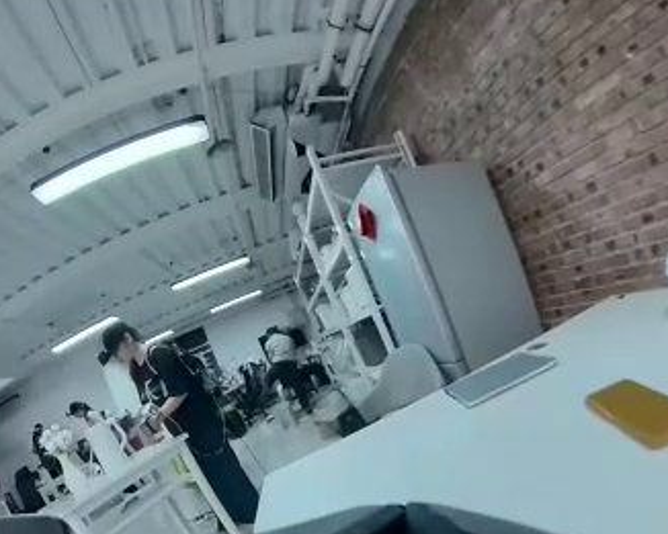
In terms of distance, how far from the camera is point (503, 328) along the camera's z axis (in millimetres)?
1229

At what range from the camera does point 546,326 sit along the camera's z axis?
1.32 metres

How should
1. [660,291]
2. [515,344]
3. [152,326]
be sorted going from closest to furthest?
[660,291], [515,344], [152,326]

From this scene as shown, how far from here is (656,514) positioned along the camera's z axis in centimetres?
11.6

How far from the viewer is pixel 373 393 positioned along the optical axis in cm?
141.1

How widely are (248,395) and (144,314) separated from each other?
7.149 feet

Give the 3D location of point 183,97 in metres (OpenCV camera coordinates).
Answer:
(-1.119, -1.263, 2.241)

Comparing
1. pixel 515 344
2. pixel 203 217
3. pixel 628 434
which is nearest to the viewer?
pixel 628 434

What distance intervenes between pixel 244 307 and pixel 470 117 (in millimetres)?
4155

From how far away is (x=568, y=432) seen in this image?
0.986 feet

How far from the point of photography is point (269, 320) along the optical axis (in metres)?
4.86

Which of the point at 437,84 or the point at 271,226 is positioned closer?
the point at 437,84

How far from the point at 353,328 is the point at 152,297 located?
3.86 meters

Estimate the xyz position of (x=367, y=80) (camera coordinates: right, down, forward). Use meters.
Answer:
(0.201, -1.431, 2.323)

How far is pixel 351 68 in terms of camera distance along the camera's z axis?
79.32 inches

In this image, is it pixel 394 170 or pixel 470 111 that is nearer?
pixel 394 170

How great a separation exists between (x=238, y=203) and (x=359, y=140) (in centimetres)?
180.1

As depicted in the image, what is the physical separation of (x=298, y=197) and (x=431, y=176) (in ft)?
8.48

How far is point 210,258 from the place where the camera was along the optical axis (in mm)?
4985

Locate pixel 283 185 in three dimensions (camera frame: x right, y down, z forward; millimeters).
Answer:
(-558, -903, 3566)

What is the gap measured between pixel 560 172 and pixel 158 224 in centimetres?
383.9

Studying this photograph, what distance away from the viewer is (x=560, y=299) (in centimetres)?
121.6

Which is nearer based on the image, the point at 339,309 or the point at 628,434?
the point at 628,434
